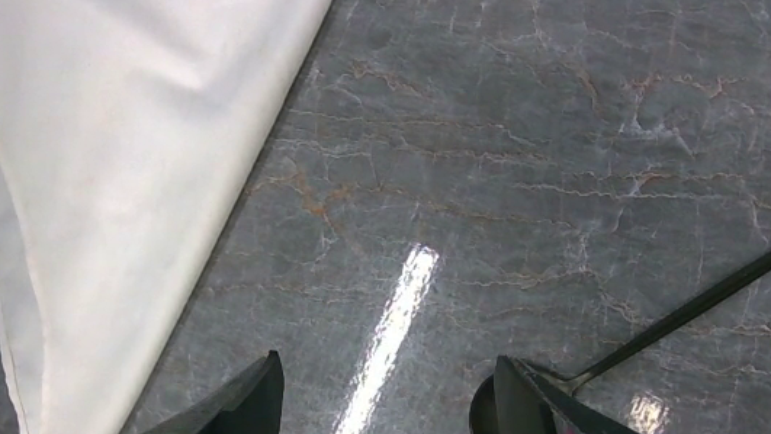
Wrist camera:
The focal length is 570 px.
1. How far is the cloth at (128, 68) from my fingertips? Answer in a sentence.
From the fingertips, the distance to the cloth comes to 0.345 meters.
